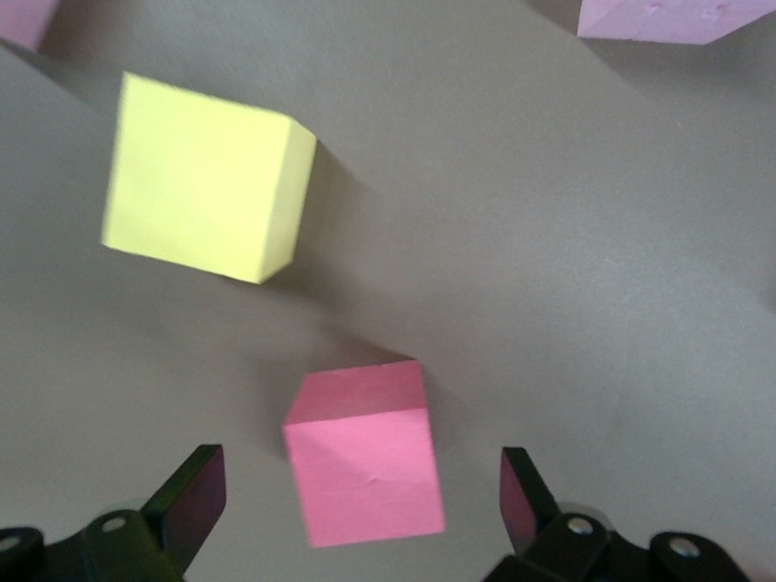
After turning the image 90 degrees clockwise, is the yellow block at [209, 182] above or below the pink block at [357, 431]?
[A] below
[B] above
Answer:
[B] above
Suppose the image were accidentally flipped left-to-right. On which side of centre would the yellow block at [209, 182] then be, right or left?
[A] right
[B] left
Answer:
[A] right
